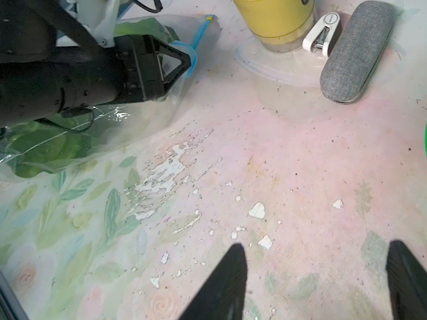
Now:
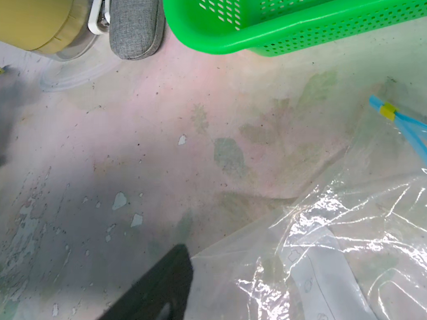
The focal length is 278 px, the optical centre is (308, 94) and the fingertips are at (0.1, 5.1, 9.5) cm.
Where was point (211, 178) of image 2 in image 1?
[350, 264]
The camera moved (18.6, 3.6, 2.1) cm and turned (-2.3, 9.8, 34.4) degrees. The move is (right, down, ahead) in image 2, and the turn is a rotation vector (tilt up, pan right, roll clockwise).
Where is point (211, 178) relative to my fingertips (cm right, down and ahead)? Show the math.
In image 1: (350, 264)
Lens distortion: small
Without the rotation = (350, 264) rotated by (2.3, -9.8, -34.4) degrees = (385, 207)
Disparity in x = 385 - 211 = 174 px
Pixels from centre = 385 - 308 = 77 px
Depth = (focal length * move right - pixels from centre * move ahead) / disparity = (278 * 18.6 - 77 * 2.1) / 174 = (5170.8 - 161.7) / 174 = 5009.1 / 174 = 28.8 cm
Right of the camera ≈ -10.1 cm
Down from the camera ≈ 8.1 cm
From the fingertips = (right, down, depth) - fingertips = (-10.1, 8.1, 28.8) - (0.1, 5.1, 9.5) = (-10.2, 3.0, 19.3) cm
Is that point where the fingertips would close? no
